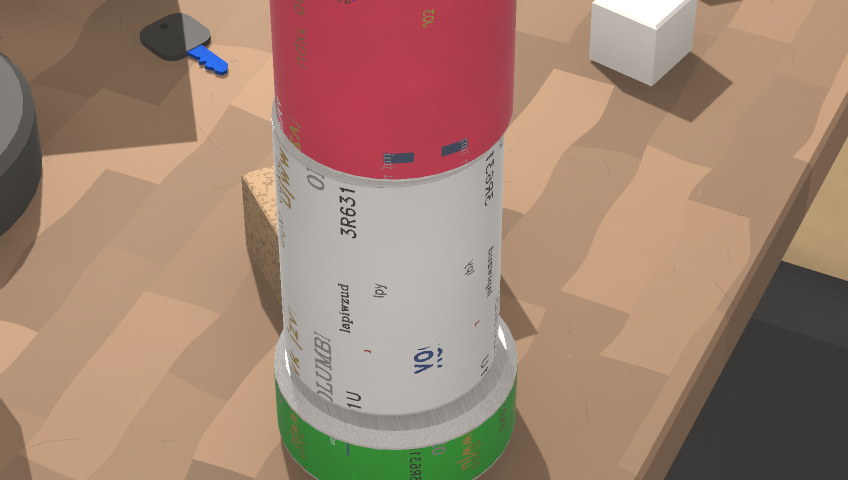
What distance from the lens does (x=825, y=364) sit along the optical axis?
1730 millimetres

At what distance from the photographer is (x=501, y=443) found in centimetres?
79.1

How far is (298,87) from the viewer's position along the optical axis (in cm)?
67.3

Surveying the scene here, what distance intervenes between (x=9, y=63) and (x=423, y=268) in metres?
0.268

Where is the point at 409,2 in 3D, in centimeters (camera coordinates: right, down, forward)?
(-0.4, -6.7, 63.7)

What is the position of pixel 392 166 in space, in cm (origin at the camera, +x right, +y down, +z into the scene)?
(-0.9, -2.2, 67.7)

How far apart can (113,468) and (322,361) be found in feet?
0.310

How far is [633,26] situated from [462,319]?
24.0 centimetres

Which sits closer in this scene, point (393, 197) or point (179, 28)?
point (393, 197)

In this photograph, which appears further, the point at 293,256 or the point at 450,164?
the point at 293,256

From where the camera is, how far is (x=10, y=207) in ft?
2.884

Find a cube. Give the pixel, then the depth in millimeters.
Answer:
(641, 36), 941 millimeters

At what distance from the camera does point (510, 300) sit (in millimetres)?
859

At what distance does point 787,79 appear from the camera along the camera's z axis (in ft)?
3.147

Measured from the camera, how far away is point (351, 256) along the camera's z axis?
2.346 ft

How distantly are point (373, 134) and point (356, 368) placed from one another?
108 mm

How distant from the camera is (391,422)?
2.508 ft

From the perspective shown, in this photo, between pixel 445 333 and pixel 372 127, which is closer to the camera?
pixel 372 127
